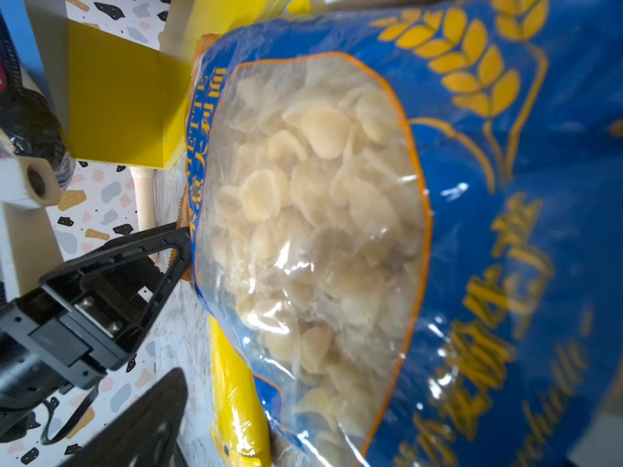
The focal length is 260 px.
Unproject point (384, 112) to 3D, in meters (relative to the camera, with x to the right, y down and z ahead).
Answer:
(0.019, -0.029, 0.068)

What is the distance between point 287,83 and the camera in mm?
94

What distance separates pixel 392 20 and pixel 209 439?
40.4 centimetres

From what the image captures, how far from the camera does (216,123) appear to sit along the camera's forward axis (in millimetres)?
128

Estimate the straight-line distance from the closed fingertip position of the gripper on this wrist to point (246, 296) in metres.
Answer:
0.039

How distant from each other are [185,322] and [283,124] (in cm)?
38.4

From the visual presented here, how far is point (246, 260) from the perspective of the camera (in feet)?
0.353

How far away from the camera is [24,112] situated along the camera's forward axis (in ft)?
0.685

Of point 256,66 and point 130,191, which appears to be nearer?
point 256,66

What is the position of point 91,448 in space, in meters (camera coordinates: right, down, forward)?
(-0.051, 0.047, 0.062)

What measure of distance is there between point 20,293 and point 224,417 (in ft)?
0.492

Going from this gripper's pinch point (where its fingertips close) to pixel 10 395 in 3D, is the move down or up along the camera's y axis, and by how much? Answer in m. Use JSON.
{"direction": "down", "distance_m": 0.047}

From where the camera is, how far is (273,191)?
9.7 centimetres

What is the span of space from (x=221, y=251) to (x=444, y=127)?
0.326ft

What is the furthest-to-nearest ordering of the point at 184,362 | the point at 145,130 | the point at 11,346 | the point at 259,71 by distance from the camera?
the point at 145,130 → the point at 184,362 → the point at 11,346 → the point at 259,71

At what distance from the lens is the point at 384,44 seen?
0.229ft

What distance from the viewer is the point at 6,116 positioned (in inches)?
7.94

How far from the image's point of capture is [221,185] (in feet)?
0.400

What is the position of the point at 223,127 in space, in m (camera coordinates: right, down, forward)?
(-0.041, -0.047, 0.123)

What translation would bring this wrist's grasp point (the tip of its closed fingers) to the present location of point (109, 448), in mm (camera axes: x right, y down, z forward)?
(-47, -3, -33)

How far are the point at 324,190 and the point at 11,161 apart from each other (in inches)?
8.45

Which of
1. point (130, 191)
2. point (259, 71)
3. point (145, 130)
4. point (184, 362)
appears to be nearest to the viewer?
point (259, 71)

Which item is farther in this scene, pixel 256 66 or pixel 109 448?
pixel 256 66

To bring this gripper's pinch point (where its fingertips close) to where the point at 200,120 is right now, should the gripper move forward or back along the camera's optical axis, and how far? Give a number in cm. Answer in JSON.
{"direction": "forward", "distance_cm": 4.8}

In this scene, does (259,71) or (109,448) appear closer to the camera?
(109,448)

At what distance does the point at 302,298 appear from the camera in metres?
0.087

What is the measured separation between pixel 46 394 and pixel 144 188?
46.6cm
